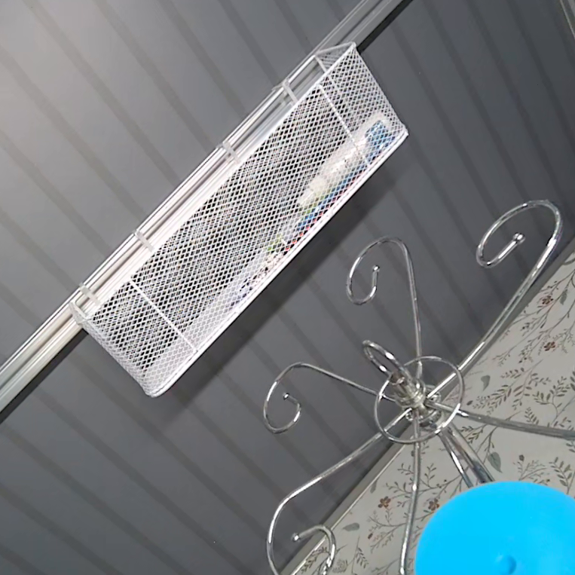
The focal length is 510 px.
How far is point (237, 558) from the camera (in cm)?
75.1
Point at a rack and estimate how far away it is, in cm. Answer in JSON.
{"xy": [262, 194], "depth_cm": 53.0}
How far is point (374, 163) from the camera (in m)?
0.546
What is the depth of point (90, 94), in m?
0.555
